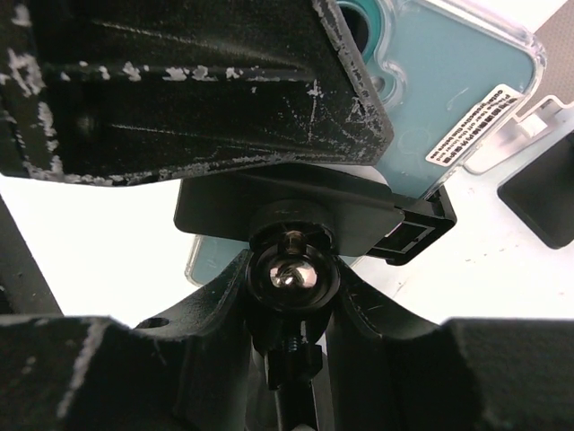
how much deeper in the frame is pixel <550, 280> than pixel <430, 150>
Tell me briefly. Estimated 17.0 centimetres.
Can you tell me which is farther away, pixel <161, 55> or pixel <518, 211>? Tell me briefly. My answer is pixel <518, 211>.
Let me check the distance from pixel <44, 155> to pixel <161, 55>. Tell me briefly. Best guess: 2.7 centimetres.
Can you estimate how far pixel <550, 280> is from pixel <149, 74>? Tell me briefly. About 33.2 centimetres.
